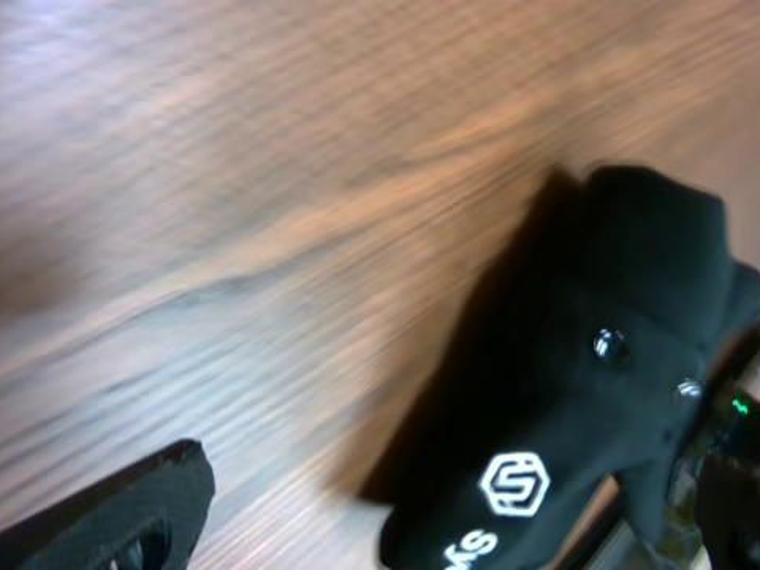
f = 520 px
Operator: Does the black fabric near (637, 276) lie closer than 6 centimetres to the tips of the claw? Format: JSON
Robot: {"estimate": false}
